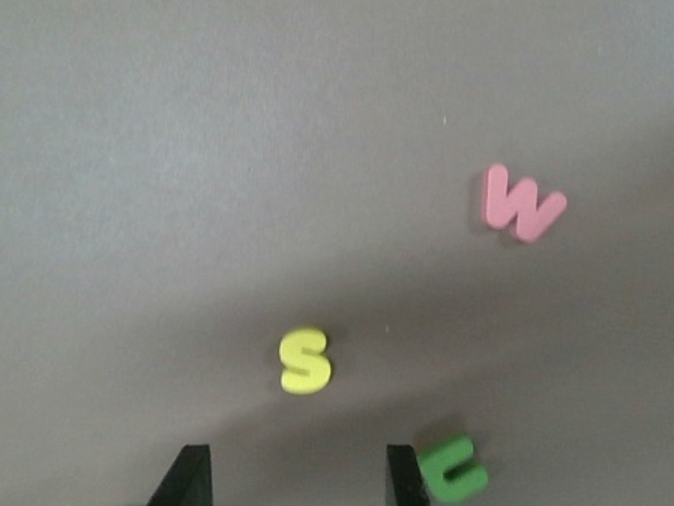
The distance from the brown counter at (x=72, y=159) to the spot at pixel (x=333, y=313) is 12 cm.
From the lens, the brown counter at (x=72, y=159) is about 22 cm away.
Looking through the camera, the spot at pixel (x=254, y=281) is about 23 cm away.
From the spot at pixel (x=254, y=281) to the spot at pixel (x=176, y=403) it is 6 cm.
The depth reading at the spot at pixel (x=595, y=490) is 25 cm.
